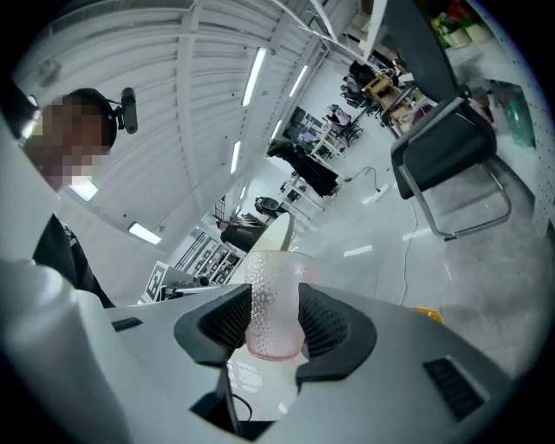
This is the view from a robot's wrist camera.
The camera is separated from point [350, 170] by 228.1 centimetres.
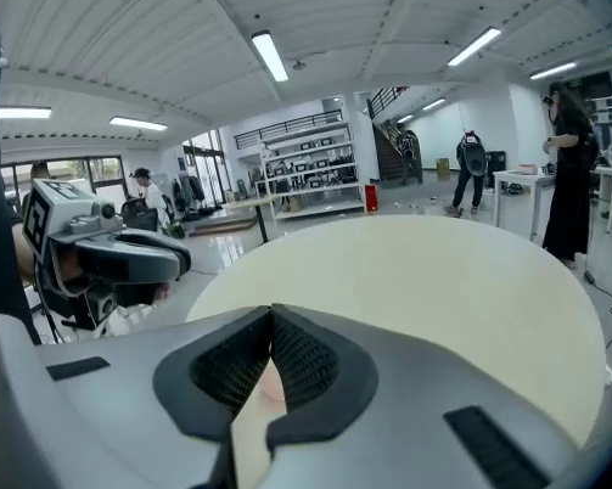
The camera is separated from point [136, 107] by 172.9 centimetres.
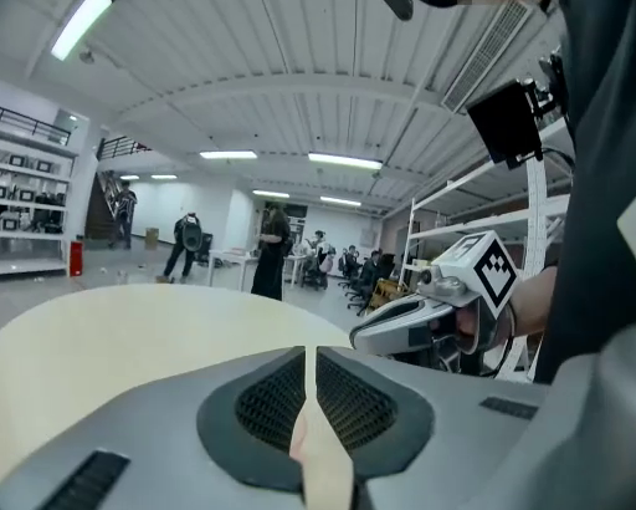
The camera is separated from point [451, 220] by 253.0 centimetres.
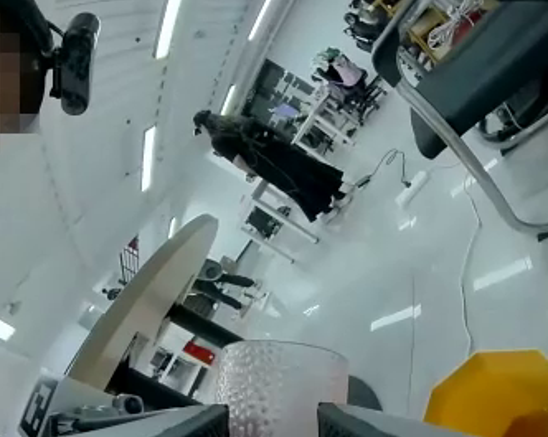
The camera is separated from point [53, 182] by 247.2 centimetres.
